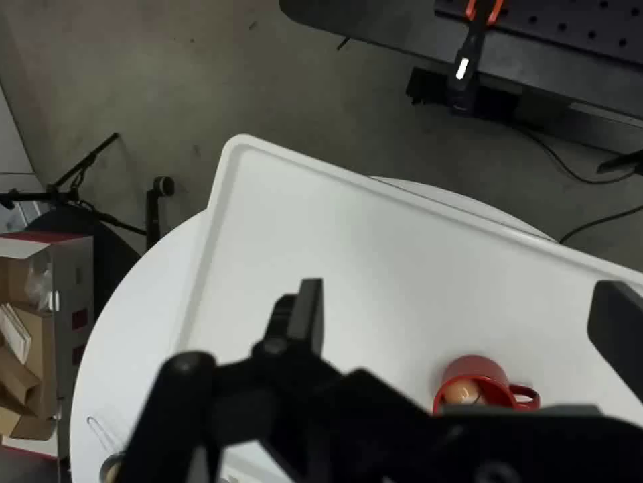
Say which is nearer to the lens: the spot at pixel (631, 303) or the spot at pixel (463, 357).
The spot at pixel (631, 303).
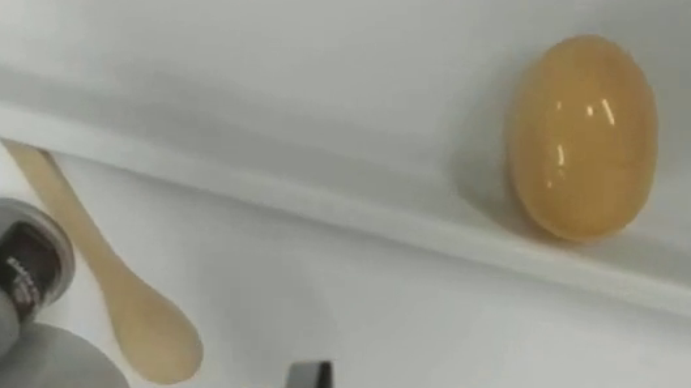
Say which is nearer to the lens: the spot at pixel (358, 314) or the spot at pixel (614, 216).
The spot at pixel (614, 216).
